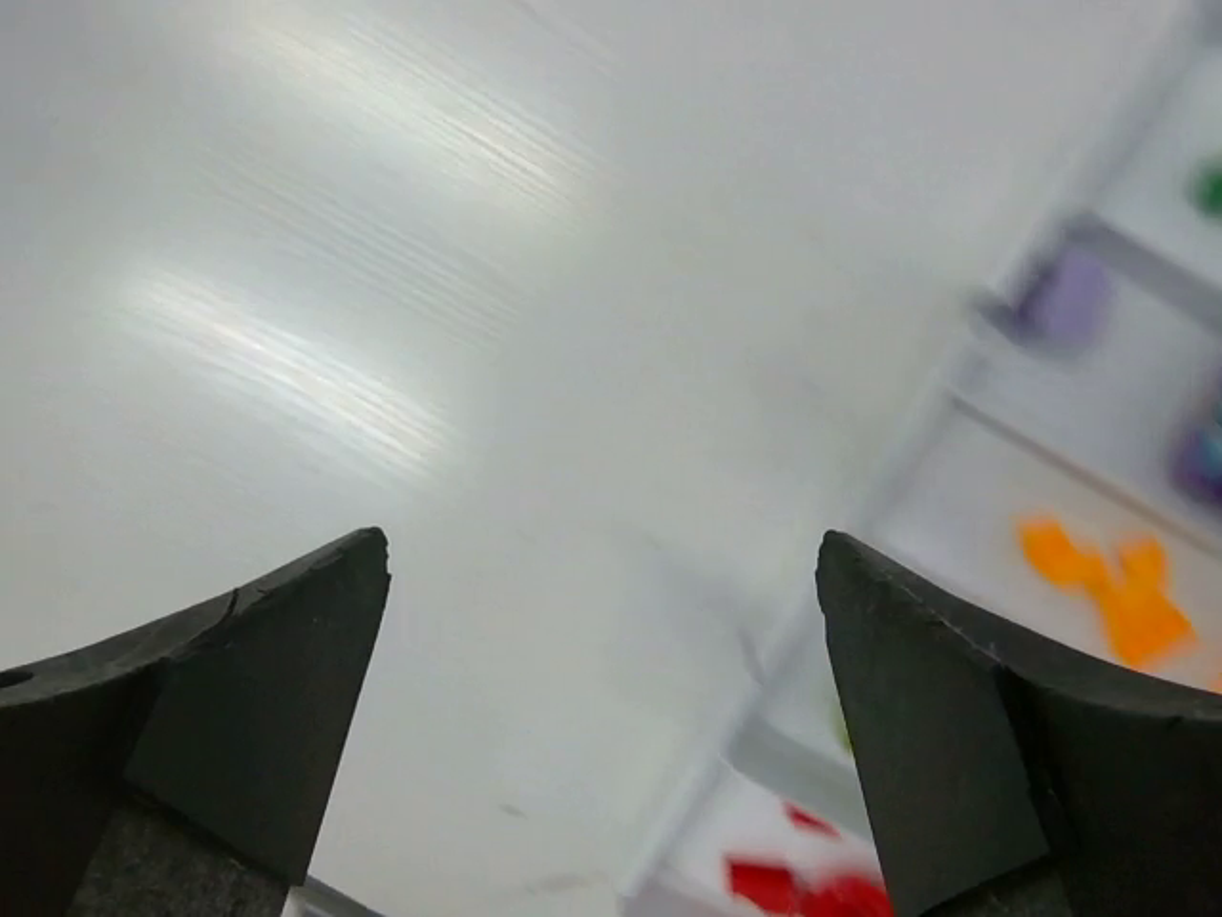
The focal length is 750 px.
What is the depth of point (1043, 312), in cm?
31.5
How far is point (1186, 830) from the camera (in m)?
0.056
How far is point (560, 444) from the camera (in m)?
0.342
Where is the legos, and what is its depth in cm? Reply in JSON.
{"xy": [1117, 583], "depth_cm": 32.7}
